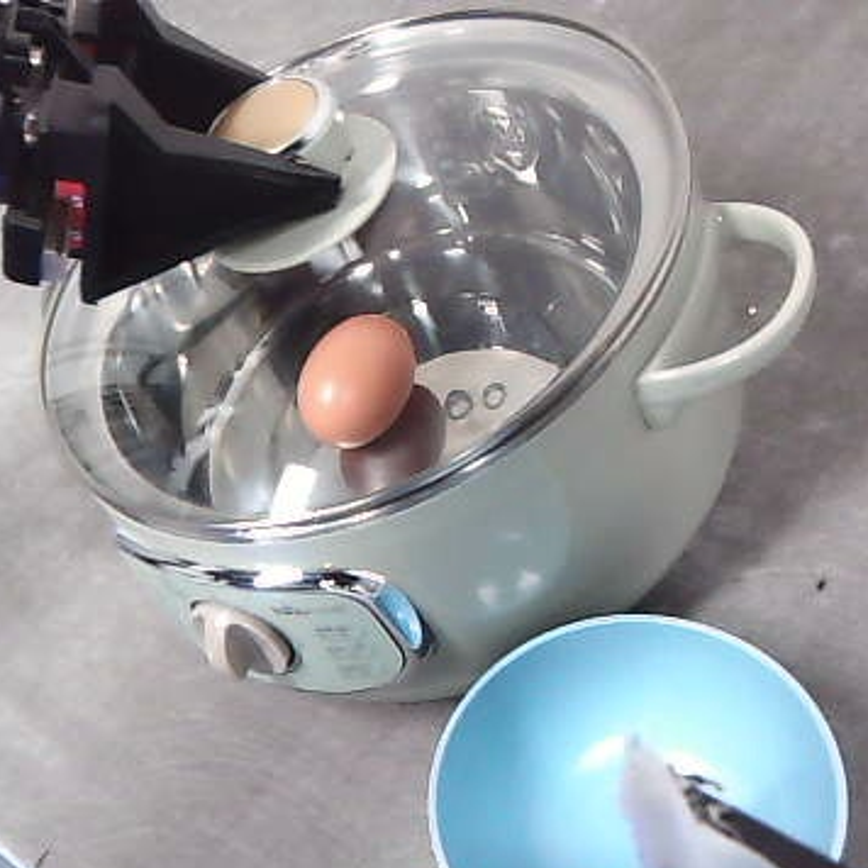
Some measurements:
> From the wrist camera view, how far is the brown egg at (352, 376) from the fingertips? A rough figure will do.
Close to 12 in.
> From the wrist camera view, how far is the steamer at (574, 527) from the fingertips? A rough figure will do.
Close to 9 in.
